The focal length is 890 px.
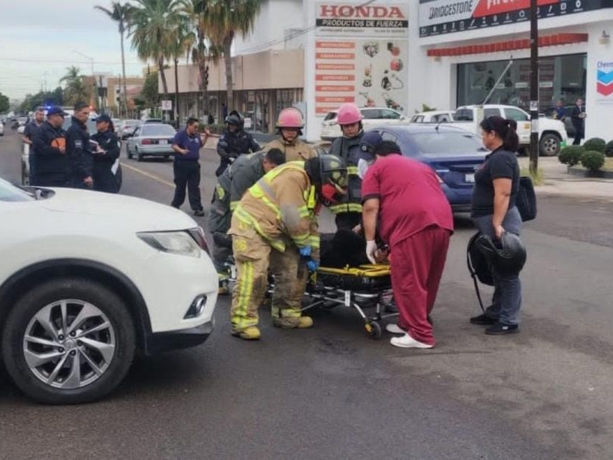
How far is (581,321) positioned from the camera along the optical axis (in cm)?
784

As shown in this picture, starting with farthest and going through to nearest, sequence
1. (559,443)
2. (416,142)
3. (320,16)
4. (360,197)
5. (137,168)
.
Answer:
(320,16) → (137,168) → (416,142) → (360,197) → (559,443)

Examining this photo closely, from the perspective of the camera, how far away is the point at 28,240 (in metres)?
5.33

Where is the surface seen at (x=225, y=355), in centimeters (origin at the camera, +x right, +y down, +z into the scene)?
(-61, 95, 674)

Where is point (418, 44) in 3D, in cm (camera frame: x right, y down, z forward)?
(539, -894, 4306)

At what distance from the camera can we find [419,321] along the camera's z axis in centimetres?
690

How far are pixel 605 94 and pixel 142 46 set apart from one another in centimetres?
4277

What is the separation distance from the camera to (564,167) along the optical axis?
1025 inches

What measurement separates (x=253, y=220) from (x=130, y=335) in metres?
1.83

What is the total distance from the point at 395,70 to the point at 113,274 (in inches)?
1553

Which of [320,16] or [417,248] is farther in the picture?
[320,16]

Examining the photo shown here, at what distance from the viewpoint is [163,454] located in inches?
188

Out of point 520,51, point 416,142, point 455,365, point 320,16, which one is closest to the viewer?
point 455,365

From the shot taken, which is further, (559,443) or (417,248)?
(417,248)

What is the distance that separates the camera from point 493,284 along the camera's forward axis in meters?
7.75

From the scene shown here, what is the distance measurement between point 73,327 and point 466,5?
115 ft

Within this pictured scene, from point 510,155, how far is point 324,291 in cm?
190

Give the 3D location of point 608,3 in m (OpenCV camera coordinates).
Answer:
(10.08, -7.55, 29.76)

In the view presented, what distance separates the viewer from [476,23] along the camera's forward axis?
3737 centimetres

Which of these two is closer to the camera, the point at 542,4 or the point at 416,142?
the point at 416,142

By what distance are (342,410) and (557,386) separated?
1570 mm

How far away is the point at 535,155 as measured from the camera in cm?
2256

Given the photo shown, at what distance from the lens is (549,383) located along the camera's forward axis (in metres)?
6.09
